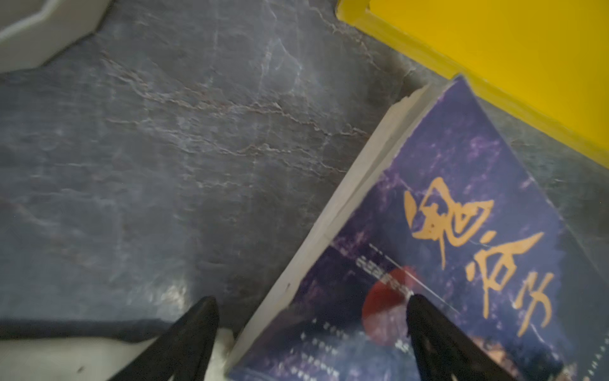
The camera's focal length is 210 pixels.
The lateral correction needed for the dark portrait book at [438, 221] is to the right.
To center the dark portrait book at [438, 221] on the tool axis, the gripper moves 2.4 inches to the right and 1.3 inches up.
